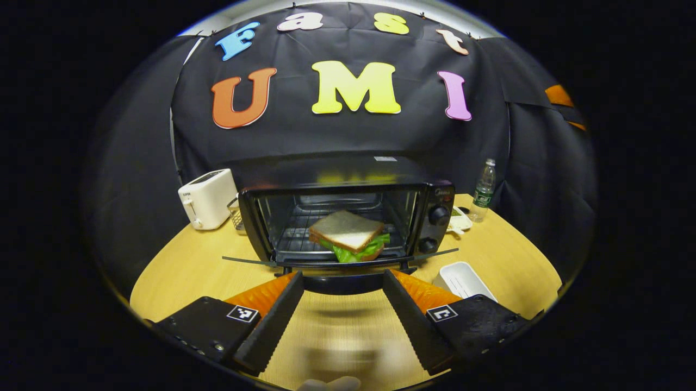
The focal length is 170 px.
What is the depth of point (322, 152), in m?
0.58
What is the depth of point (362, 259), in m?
0.28
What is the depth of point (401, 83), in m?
0.51
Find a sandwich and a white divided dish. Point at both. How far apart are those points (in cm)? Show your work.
Sandwich: at (346, 232), depth ≈ 28.4 cm
White divided dish: at (458, 278), depth ≈ 24.0 cm
Difference in the image plane ≈ 23.1 cm
Depth difference = 28.4 - 24.0 = 4.4 cm
Distance = sqrt(difference in the image plane^2 + depth difference^2) = sqrt(23.1^2 + 4.4^2) = 23.5 cm
